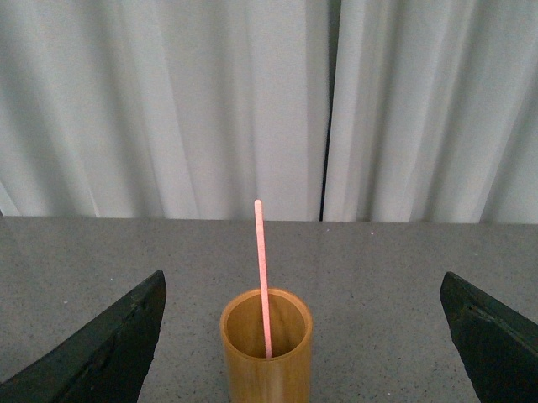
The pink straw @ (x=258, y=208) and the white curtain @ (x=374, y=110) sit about 38.0 cm from each other.
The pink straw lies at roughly 30.3 cm from the camera.
